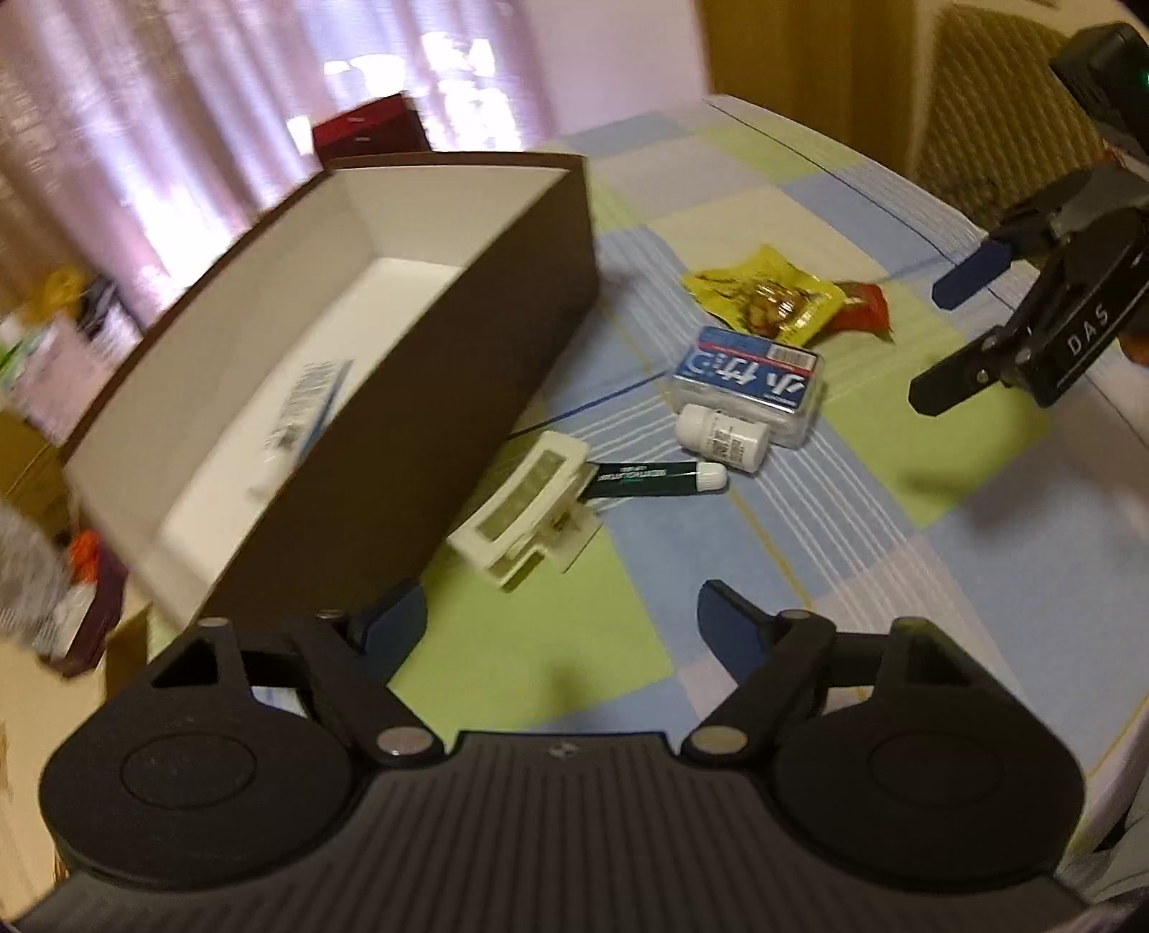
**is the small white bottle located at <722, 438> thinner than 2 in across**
Yes.

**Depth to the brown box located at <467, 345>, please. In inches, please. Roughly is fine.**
10 in.

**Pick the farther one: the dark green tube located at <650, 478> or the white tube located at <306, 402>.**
The white tube.

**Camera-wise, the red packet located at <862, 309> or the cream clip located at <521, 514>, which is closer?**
The cream clip.

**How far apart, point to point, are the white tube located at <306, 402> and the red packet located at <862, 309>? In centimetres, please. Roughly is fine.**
39 cm.

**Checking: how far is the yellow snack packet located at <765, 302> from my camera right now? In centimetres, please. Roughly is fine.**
32 cm.

